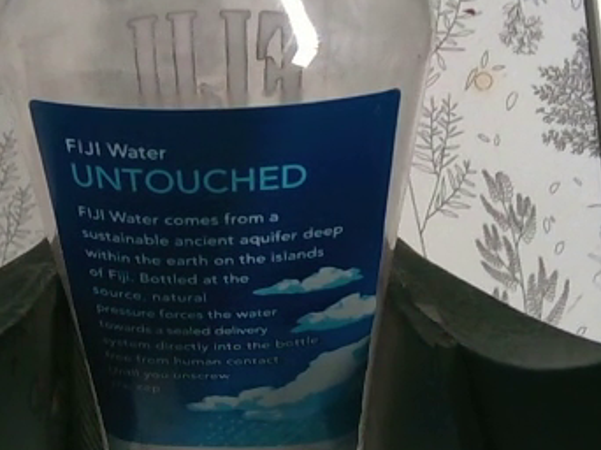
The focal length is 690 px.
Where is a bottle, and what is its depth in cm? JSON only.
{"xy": [224, 145], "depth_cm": 7.4}
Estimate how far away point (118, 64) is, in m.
0.073
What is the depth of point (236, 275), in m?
0.084
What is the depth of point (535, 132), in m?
0.291
